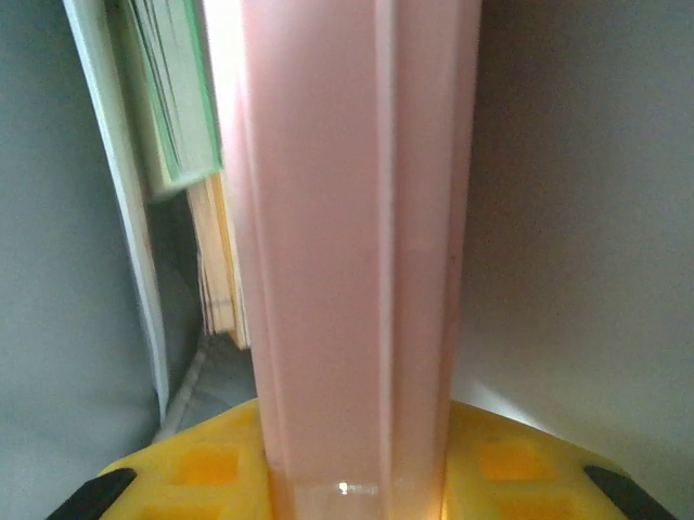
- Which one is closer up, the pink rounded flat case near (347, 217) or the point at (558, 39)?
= pink rounded flat case near (347, 217)
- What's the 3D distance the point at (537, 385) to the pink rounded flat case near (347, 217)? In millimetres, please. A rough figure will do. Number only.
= 109
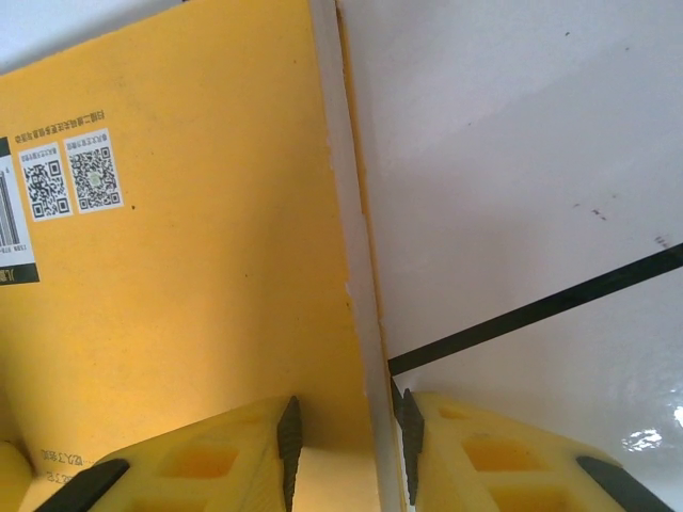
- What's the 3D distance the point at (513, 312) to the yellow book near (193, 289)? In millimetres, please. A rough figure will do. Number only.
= 70
